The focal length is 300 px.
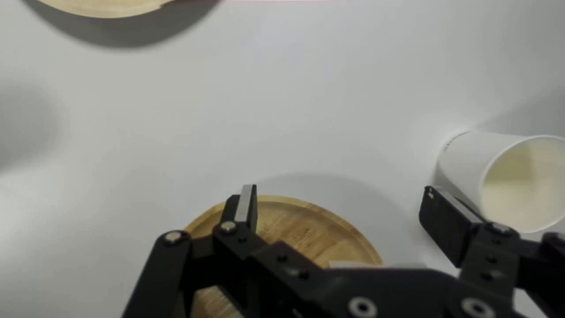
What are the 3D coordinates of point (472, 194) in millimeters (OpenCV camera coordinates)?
(168, 31, 261)

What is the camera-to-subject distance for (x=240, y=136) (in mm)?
315

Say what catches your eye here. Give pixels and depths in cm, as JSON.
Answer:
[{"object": "table", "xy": [282, 96], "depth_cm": 30.4}]

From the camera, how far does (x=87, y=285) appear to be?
36.8 centimetres

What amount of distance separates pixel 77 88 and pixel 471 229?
0.349 meters

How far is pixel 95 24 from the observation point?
0.289m

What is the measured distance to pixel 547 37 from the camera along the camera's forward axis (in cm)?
28.4

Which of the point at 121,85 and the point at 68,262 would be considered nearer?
the point at 121,85

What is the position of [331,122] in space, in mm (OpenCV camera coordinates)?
(55, -37, 309)

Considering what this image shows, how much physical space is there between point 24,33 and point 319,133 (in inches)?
11.95

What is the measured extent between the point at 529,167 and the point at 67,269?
20.43 inches

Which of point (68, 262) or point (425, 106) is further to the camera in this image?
point (68, 262)

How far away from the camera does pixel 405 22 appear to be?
0.929 feet

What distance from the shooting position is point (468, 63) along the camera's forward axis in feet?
0.957

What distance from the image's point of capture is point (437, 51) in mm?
289

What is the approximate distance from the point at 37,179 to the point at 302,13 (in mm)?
332

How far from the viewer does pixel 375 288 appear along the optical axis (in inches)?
3.05

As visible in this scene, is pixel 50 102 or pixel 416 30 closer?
pixel 416 30
